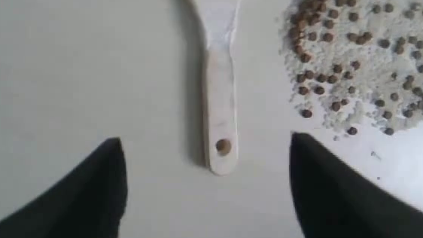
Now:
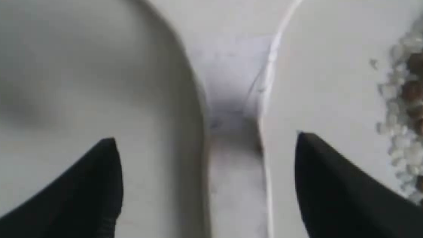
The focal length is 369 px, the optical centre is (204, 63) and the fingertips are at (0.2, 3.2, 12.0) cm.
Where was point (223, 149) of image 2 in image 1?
[213, 60]
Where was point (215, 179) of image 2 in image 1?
[210, 75]
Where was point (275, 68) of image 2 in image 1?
[237, 18]
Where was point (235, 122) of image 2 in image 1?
[219, 46]
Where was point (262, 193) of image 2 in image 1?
[231, 82]
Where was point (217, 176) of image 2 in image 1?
[210, 73]
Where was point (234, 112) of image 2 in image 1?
[219, 41]
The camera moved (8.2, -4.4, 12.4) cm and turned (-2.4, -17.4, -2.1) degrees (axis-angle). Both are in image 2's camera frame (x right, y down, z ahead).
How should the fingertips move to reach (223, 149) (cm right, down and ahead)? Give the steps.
Same point in image 1: (213, 60)
Lens distortion: small
Corrected for the turn = (213, 60) rotated by (2.4, 17.4, 2.1) degrees = (330, 46)
Shift in x = 330 − 223 = 107 px
Pixels from centre = 330 − 204 = 126 px
Depth = (focal length × move right − pixels from centre × move ahead) ÷ shift = (369 × 8.2 − 126 × 12.4) ÷ 107 = (3025.8 − 1562.4) ÷ 107 = 1463.4 ÷ 107 = 13.7 cm
Right of the camera = (x − centre x) × depth ÷ focal length = (223 − 204) × 13.7 ÷ 369 = 0.7 cm
Down from the camera = (y − centre y) × depth ÷ focal length = (149 − 63) × 13.7 ÷ 369 = 3.2 cm
Offset = (right, down, depth) − fingertips = (0.7, 3.2, 13.7) − (0.2, 3.2, 12.0) = (0.5, 0.0, 1.7) cm
Is that point where the fingertips would close? no
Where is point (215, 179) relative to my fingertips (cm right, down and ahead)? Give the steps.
Same point in image 1: (210, 75)
Lens distortion: small
Corrected for the turn = (210, 75) rotated by (2.4, 17.4, 2.1) degrees = (326, 62)
Shift in y = 62 − 179 = -117 px
Pixels from centre = 62 − 63 = -1 px
Depth = (focal length × move down − pixels from centre × move ahead) ÷ shift = (369 × (-4.4) − (-1) × 12.4) ÷ (-117) = (-1623.6 − (-12.4)) ÷ (-117) = -1611.2 ÷ (-117) = 13.8 cm
Right of the camera = (x − centre x) × depth ÷ focal length = (215 − 204) × 13.8 ÷ 369 = 0.4 cm
Down from the camera = (y − centre y) × depth ÷ focal length = (179 − 63) × 13.8 ÷ 369 = 4.3 cm
Offset = (right, down, depth) − fingertips = (0.4, 4.3, 13.8) − (0.2, 3.2, 12.0) = (0.2, 1.1, 1.8) cm
Is that point where the fingertips would close? maybe
